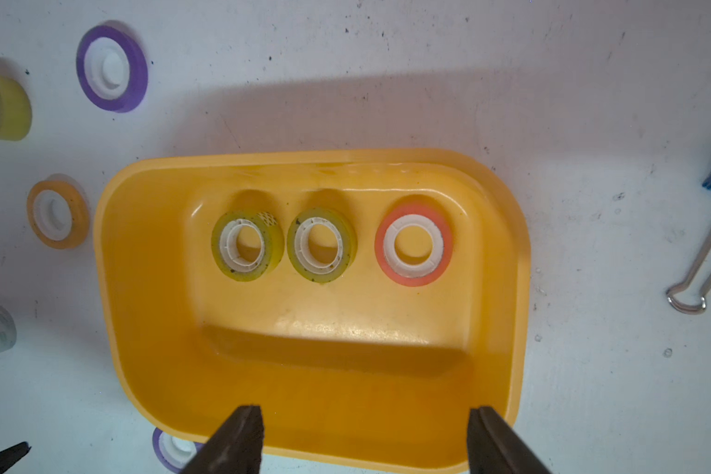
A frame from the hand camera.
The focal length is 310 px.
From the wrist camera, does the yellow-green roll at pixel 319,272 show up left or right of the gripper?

left

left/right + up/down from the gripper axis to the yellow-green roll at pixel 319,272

4.0 cm left; 2.2 cm down

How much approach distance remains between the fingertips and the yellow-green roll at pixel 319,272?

12.3 cm

